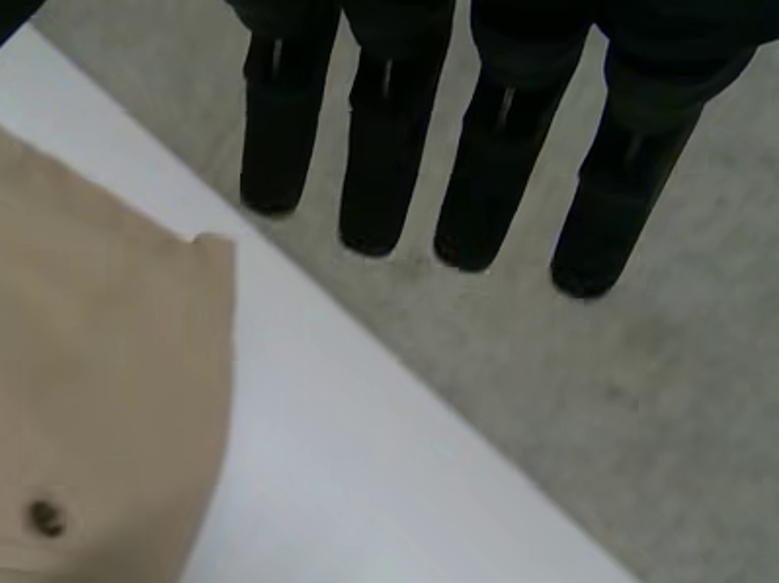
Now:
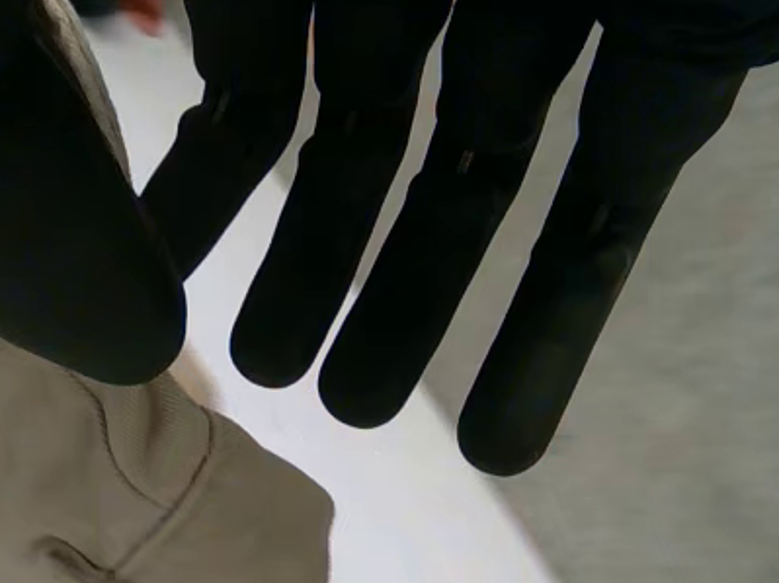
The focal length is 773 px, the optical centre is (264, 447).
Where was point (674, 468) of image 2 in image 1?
[528, 261]
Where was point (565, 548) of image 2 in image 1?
[447, 368]
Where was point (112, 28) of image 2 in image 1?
out of view
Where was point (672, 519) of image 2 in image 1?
[537, 311]
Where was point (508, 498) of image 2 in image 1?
[383, 333]
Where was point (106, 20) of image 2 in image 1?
out of view
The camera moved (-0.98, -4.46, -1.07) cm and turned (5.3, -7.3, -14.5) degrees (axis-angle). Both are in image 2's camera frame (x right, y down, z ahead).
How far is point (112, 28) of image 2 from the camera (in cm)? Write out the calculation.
Same point in image 1: out of view, so can't triangulate
Estimated depth ≈ 73.7 cm
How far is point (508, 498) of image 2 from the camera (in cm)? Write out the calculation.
Same point in image 1: (383, 333)
Lens distortion: small
Corrected for the turn = (383, 333) rotated by (-5.3, 7.3, 14.5) degrees = (501, 449)
Shift in y = 449 - 498 = -49 px
Pixels from centre = 449 - 447 = 2 px
Depth = (focal length · move down - pixels from centre · move ahead) / shift = (773 · (-4.46) - 2 · (-1.07)) / (-49) = (-3447.58 - (-2.14)) / (-49) = -3445.44 / (-49) = 70.3 cm
